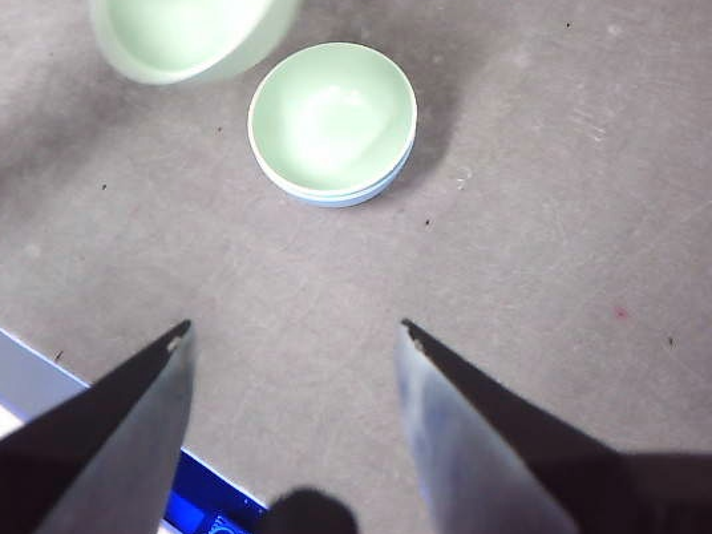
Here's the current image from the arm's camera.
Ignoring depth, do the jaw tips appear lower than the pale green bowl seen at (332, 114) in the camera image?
Yes.
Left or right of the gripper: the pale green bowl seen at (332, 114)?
Right.
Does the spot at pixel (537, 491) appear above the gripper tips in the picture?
No.
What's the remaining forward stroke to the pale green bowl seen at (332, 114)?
42.8 centimetres.
